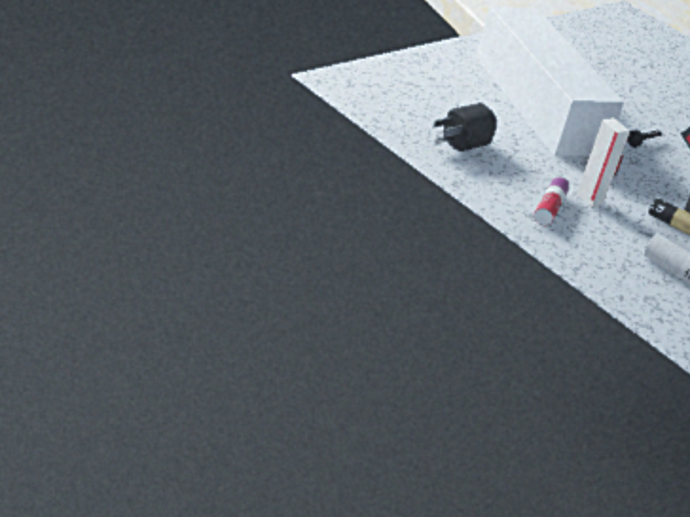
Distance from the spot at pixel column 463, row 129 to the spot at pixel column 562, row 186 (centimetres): 8 cm
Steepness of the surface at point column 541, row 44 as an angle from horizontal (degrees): 0 deg
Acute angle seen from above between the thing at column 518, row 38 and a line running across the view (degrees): 73 deg
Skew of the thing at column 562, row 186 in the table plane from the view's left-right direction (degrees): 66 deg
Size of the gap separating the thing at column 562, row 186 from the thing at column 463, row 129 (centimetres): 6 cm
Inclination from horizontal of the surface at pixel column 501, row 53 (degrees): 90 deg
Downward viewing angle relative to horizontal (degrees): 36 deg
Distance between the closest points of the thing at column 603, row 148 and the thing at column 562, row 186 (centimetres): 1 cm
